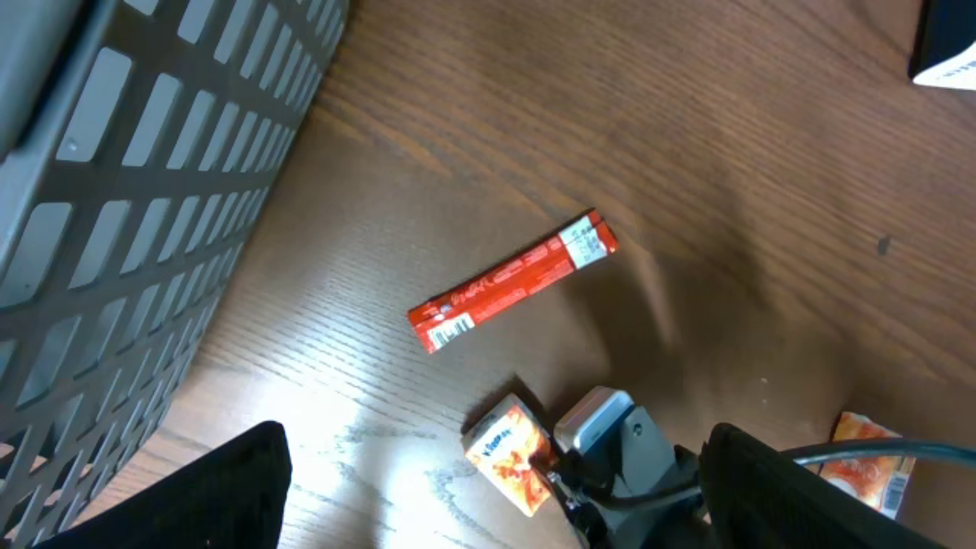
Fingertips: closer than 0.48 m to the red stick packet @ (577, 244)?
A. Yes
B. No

A

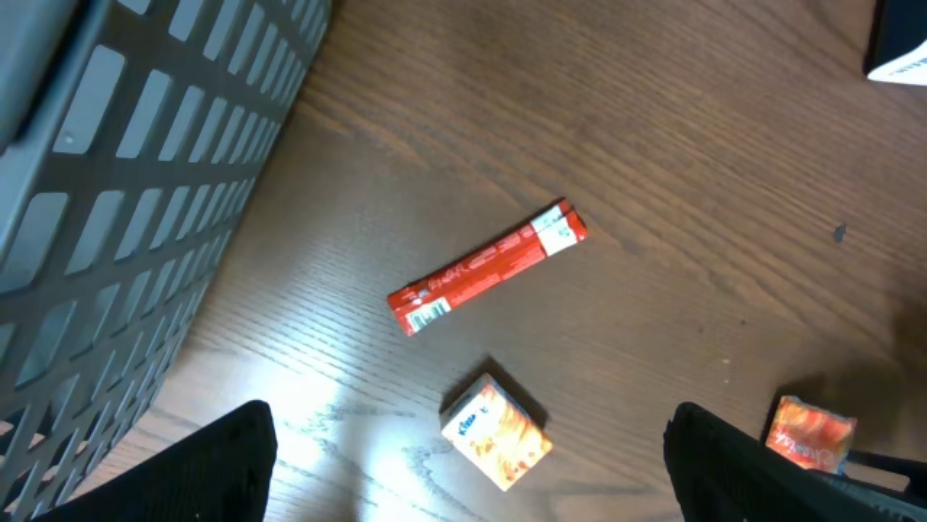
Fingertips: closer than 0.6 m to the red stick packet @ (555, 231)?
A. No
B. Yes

B

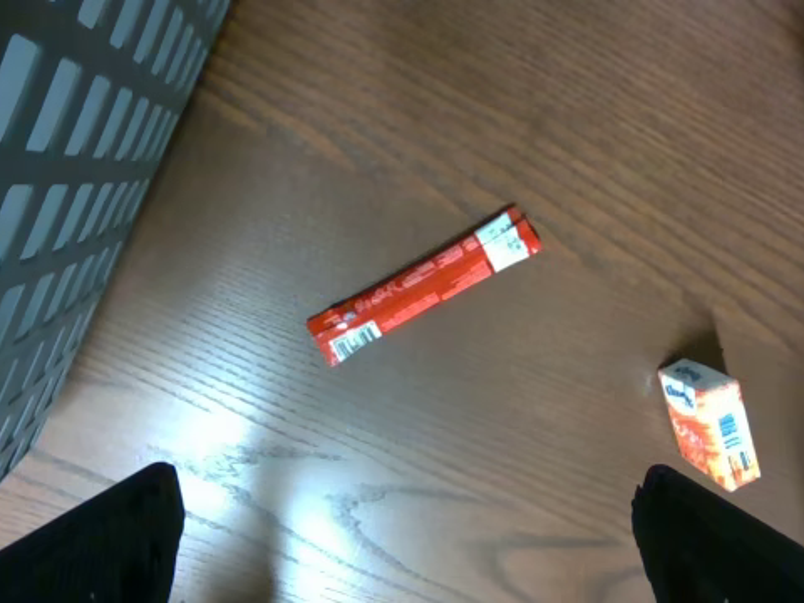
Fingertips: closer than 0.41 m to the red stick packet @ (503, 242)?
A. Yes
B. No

A

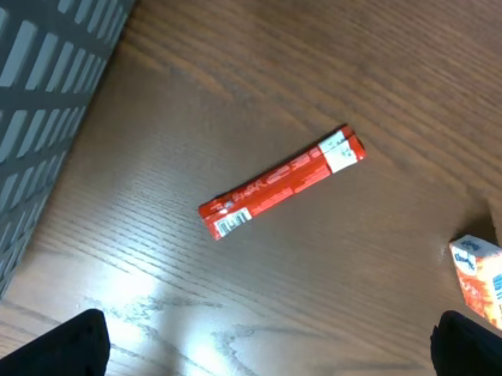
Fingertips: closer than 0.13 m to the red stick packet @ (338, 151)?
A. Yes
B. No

B

